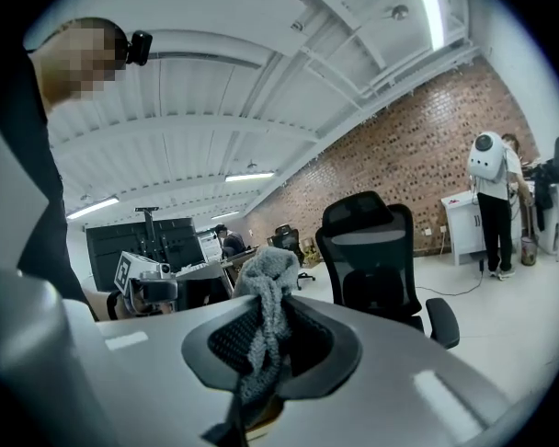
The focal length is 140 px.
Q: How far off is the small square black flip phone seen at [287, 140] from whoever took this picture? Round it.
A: Not found.
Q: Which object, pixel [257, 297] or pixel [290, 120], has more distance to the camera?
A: Pixel [290, 120].
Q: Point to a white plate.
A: Not in this picture.
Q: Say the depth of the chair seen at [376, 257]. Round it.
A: 59 cm.
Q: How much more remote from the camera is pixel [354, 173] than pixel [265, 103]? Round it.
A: 72 cm.
